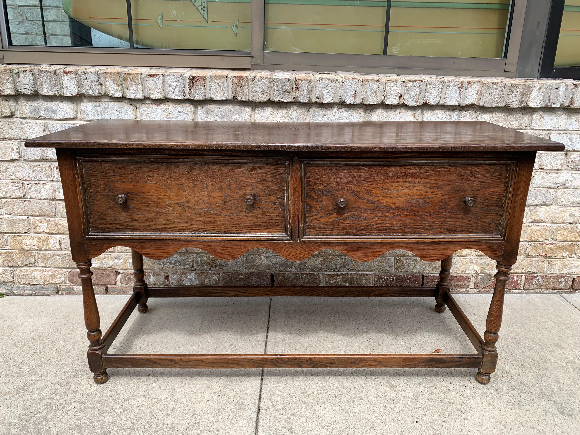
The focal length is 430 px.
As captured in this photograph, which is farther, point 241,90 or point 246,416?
point 241,90

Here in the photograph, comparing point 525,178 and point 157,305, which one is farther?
point 157,305

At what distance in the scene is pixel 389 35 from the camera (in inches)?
100

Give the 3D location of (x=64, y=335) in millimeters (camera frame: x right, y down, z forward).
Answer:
(-1202, 632, 2320)

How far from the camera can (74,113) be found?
242 cm

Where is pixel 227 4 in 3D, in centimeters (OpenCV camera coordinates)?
(-35, -121, 247)

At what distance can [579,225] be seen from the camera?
2668 millimetres

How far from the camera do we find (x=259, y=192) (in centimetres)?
173

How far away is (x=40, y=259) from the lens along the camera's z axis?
2666 millimetres

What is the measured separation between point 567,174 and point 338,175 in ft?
5.52

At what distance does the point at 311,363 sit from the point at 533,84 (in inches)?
75.9

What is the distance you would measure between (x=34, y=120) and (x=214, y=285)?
1381 millimetres

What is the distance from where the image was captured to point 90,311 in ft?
6.36

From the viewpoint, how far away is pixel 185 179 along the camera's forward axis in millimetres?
1719

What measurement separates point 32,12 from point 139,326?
6.16 ft

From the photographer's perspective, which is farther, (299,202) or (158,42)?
(158,42)

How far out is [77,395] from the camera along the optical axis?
191 centimetres

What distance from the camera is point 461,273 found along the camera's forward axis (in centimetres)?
277

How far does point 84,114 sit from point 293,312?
1.63 meters

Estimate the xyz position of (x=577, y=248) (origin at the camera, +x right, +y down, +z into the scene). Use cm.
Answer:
(180, 19, 272)

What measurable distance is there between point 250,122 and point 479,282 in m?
1.77
